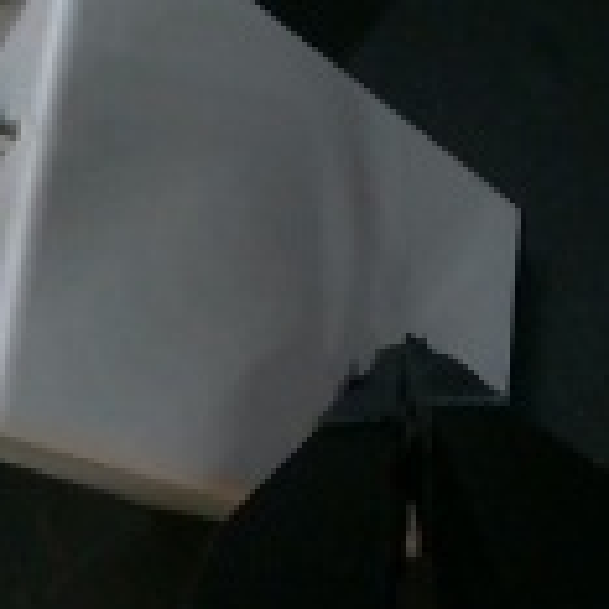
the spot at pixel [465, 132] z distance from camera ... 23 cm
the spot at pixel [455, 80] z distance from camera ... 24 cm
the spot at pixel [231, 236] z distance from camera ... 14 cm
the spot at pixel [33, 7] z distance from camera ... 12 cm
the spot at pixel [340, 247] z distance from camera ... 16 cm
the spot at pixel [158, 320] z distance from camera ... 13 cm
